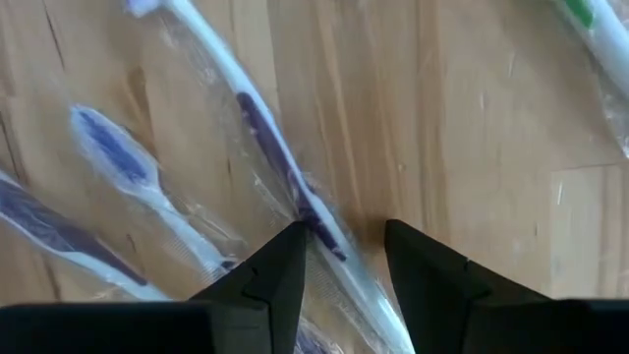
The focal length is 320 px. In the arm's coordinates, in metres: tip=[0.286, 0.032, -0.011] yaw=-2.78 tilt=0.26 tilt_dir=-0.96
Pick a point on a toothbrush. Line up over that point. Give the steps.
Toothbrush: pixel (66, 241)
Where the gripper would land: (352, 230)
Offset right in the image ≈ -0.100 m
Offset up in the image ≈ -0.004 m
Image right, in the arm's axes = (cos(yaw), sin(yaw)) = (cos(-2.78), sin(-2.78)) = (-0.935, -0.354)
Image up, in the arm's axes = (-sin(yaw), cos(yaw)) = (0.354, -0.935)
Move = offset right × image right + offset up × image up = -0.100 × (-0.935, -0.354) + (-0.004) × (0.354, -0.935) = (0.092, 0.039) m
Goal = tip + move = (0.286, 0.032) + (0.092, 0.039) = (0.378, 0.071) m
Length of the move = √(0.092² + 0.039²) = 0.100 m
Already lined up (within 0.02 m)? 0.100 ≥ 0.02, so no
